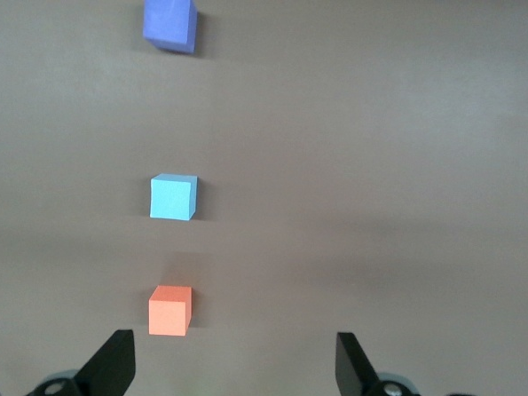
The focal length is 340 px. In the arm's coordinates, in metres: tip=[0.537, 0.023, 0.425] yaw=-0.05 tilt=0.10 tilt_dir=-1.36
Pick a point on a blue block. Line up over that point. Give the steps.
Blue block: pixel (174, 196)
Where the gripper would land: (245, 195)
Offset right in the image ≈ -0.105 m
Offset up in the image ≈ 0.011 m
Image right, in the arm's axes = (cos(yaw), sin(yaw)) = (cos(-0.05), sin(-0.05)) = (0.999, -0.050)
Image up, in the arm's axes = (-sin(yaw), cos(yaw)) = (0.050, 0.999)
Move = offset right × image right + offset up × image up = -0.105 × (0.999, -0.050) + 0.011 × (0.050, 0.999) = (-0.104, 0.016) m
Goal = tip + move = (0.537, 0.023) + (-0.104, 0.016) = (0.433, 0.039) m
Distance to move = √((-0.104)² + 0.016²) = 0.105 m
Lined up before the move (within 0.02 m)? 0.105 ≥ 0.02, so no
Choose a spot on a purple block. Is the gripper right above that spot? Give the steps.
Purple block: pixel (170, 23)
Where the gripper would land: (245, 195)
Offset right in the image ≈ -0.095 m
Offset up in the image ≈ 0.248 m
Image right, in the arm's axes = (cos(yaw), sin(yaw)) = (cos(-0.05), sin(-0.05)) = (0.999, -0.050)
Image up, in the arm's axes = (-sin(yaw), cos(yaw)) = (0.050, 0.999)
Move = offset right × image right + offset up × image up = -0.095 × (0.999, -0.050) + 0.248 × (0.050, 0.999) = (-0.083, 0.253) m
Goal = tip + move = (0.537, 0.023) + (-0.083, 0.253) = (0.454, 0.276) m
Distance to move = √((-0.083)² + 0.253²) = 0.266 m
Lined up (within 0.02 m)? 0.266 ≥ 0.02, so no
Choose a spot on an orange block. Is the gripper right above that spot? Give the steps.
Orange block: pixel (169, 310)
Where the gripper would land: (245, 195)
Offset right in the image ≈ -0.128 m
Offset up in the image ≈ -0.182 m
Image right, in the arm's axes = (cos(yaw), sin(yaw)) = (cos(-0.05), sin(-0.05)) = (0.999, -0.050)
Image up, in the arm's axes = (-sin(yaw), cos(yaw)) = (0.050, 0.999)
Move = offset right × image right + offset up × image up = -0.128 × (0.999, -0.050) + (-0.182) × (0.050, 0.999) = (-0.137, -0.175) m
Goal = tip + move = (0.537, 0.023) + (-0.137, -0.175) = (0.400, -0.152) m
Distance to move = √((-0.137)² + (-0.175)²) = 0.222 m
Lined up (within 0.02 m)? 0.222 ≥ 0.02, so no
